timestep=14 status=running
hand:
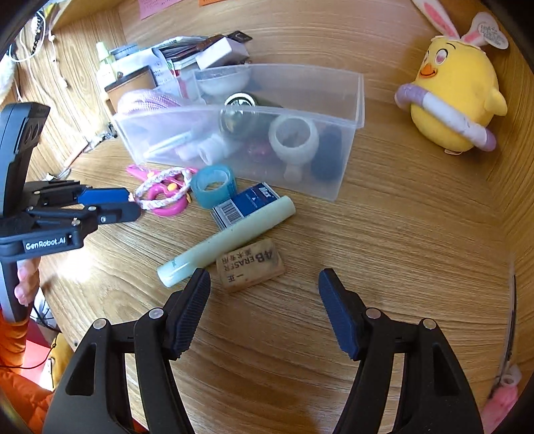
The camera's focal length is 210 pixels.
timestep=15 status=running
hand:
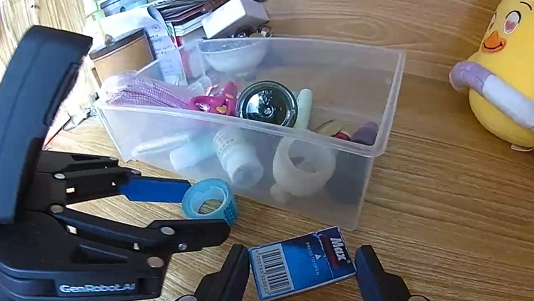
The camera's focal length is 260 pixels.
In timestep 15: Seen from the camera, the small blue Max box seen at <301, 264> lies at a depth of 117 mm.
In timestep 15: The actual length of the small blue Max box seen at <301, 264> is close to 46 mm.
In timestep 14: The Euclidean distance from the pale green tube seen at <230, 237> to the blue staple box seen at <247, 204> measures 37 mm.
